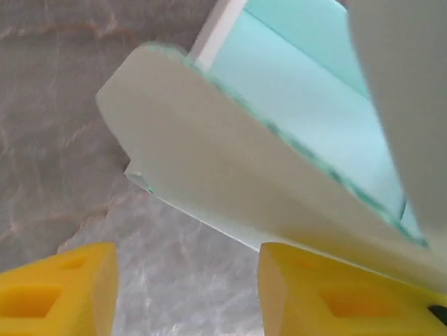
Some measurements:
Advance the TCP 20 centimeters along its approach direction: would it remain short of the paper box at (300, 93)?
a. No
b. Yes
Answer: a. No
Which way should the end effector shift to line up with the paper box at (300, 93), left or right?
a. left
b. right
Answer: b. right
